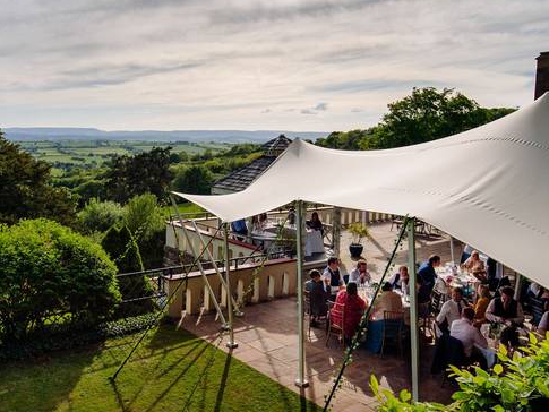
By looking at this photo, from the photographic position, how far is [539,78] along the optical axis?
20.7 meters

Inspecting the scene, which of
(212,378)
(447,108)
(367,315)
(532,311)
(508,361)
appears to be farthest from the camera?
(447,108)

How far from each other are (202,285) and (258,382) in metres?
3.13

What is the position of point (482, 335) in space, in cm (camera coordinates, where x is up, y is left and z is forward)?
(-184, -292, 756)

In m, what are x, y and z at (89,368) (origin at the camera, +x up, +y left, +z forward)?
(-2.69, 3.10, 7.55)

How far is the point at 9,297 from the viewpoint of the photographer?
25.2 feet

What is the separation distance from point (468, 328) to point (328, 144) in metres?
54.3

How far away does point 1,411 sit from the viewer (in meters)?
6.13

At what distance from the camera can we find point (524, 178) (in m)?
6.04

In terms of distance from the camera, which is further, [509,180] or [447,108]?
[447,108]

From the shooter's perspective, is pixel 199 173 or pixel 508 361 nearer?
pixel 508 361

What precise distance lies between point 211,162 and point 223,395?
62018 mm

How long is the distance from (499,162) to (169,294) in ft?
20.9

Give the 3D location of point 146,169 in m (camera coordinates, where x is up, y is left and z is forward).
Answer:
(3.44, 12.09, 41.84)

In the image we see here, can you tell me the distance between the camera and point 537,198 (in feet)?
19.1

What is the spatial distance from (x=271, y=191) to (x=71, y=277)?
4.00 meters

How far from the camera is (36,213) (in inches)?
849

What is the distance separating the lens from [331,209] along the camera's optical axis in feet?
53.8

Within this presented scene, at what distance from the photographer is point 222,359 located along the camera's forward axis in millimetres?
8064

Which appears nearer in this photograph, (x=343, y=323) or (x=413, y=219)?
(x=413, y=219)

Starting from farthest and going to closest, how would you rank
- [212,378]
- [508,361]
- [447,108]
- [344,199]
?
[447,108]
[212,378]
[344,199]
[508,361]

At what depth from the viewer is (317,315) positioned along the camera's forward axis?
30.6 ft

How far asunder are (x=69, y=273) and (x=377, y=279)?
7.19 metres
